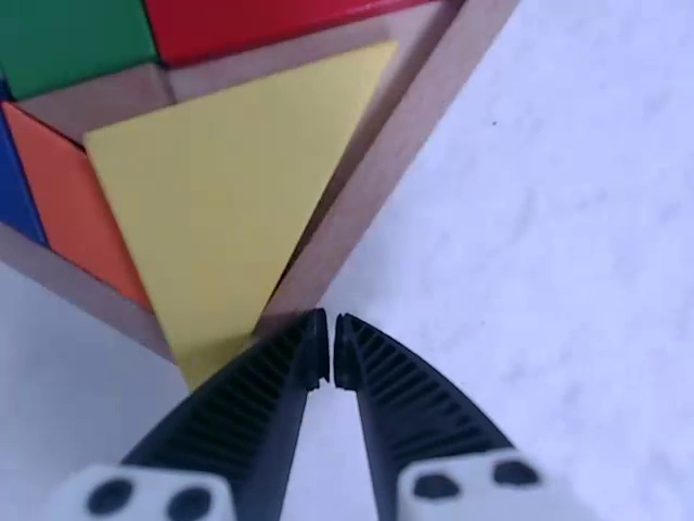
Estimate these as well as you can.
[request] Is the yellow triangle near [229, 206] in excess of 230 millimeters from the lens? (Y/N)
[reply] N
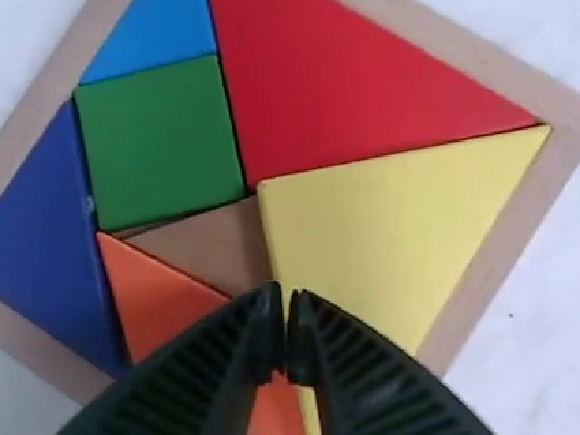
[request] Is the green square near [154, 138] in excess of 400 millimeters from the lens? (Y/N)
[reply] N
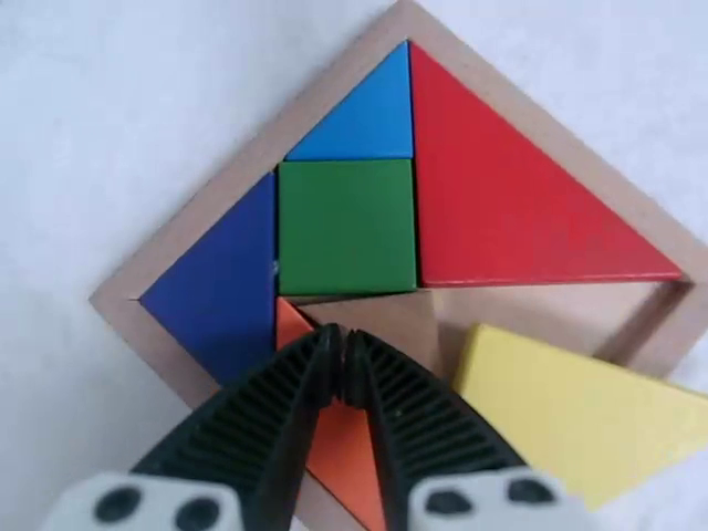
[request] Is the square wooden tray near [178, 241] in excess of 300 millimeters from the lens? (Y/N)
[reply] N
